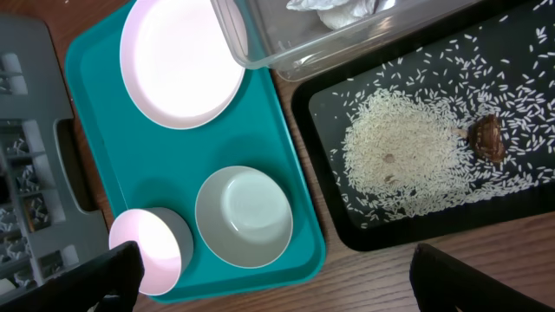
In normalised coordinates running from -1 at the right edge to +1 at the left edge, is the teal tray at [157, 160]'s horizontal coordinate negative or positive?
Positive.
Bucketing x into two bins where bin 0 is the left half, which does the part of the black tray at [529, 203] fall in, column 0 or column 1?
Column 1.
